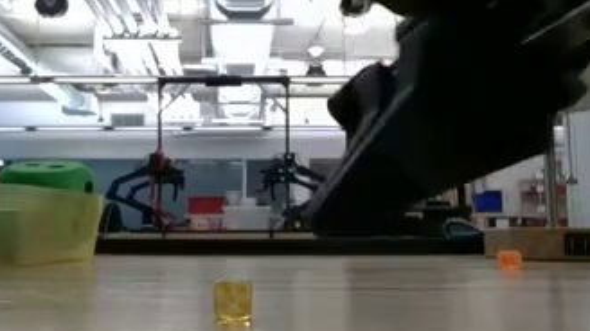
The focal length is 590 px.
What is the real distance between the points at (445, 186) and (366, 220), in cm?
2.9
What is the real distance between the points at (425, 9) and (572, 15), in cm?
8.2
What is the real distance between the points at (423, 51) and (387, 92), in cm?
3.6
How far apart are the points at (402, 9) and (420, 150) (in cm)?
8.0
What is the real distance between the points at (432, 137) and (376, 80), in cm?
4.2
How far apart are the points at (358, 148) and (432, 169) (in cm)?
3.1
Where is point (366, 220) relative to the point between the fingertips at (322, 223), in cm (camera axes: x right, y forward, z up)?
1.4, -0.7, 0.2
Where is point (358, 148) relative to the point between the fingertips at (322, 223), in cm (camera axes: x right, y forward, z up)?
1.6, 1.4, 2.7
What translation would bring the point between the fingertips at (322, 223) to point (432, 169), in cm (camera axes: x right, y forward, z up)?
3.6, -0.8, 1.9
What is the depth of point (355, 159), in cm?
22.1
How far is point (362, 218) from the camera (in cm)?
20.2
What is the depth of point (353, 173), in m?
0.202
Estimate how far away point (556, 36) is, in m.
0.177
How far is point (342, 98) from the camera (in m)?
0.292
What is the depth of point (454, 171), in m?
0.200
